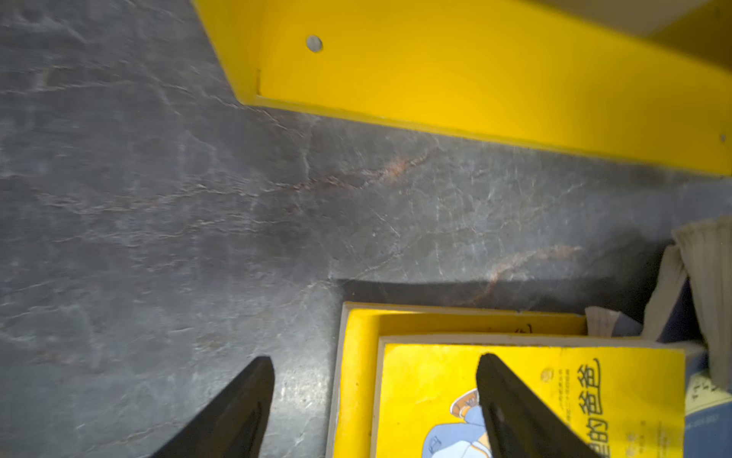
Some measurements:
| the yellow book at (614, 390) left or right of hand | right |
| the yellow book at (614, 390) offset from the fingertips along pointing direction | 4.2 centimetres |
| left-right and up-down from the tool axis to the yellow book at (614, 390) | right by 16.0 centimetres, down by 7.8 centimetres |
